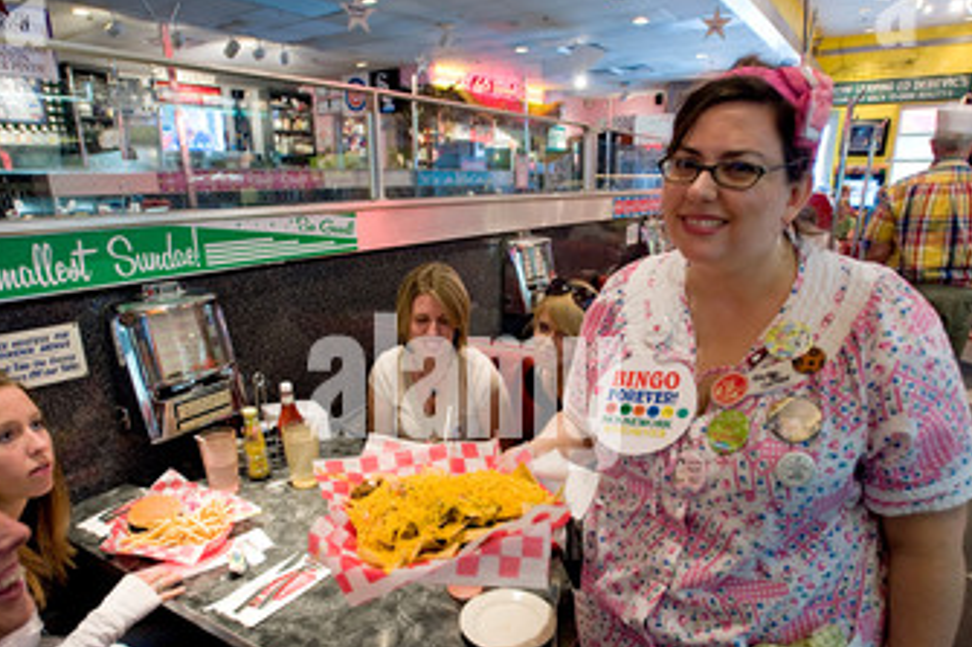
Question: Which is closest to the camera between the eyeglasses at (x=718, y=172) and the french fries at (x=187, y=526)? Reply in plain English.
Answer: The eyeglasses.

Question: Which object is bigger overall: the eyeglasses at (x=718, y=172) or the french fries at (x=187, y=526)? Reply in plain English.
Answer: the french fries

Question: Give the 3D distance separating the eyeglasses at (x=718, y=172) and the checkered napkin at (x=462, y=570). I need it in cm. No need to be exact. Reply in plain English.
Answer: It comes to 61 centimeters.

